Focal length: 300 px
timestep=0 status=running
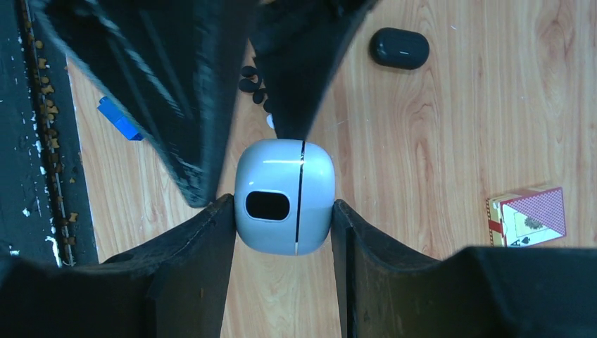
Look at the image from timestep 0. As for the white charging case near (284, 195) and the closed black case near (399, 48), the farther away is the closed black case.
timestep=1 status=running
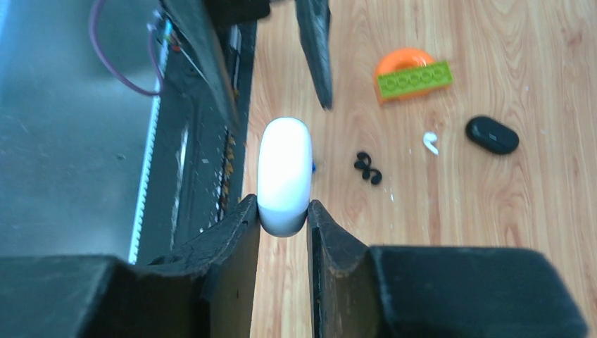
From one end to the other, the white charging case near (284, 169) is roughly 5.0 cm.
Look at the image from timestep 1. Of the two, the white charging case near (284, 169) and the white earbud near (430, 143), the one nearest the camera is the white charging case.
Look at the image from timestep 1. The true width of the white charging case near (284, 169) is 2.2 cm.
